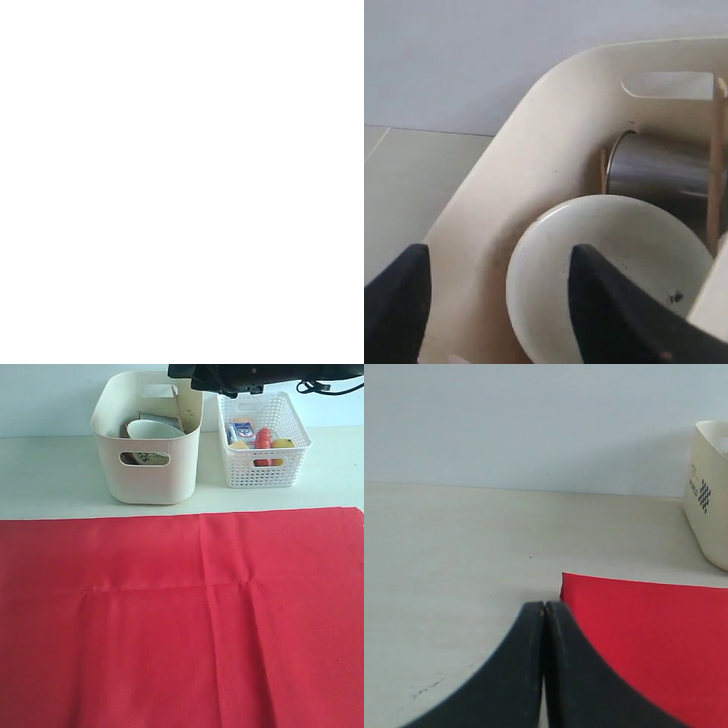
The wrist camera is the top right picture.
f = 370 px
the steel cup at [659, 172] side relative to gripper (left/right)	right
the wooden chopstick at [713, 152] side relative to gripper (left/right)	right
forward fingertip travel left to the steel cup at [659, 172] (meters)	0.165
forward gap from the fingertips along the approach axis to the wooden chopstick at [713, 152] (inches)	6.1
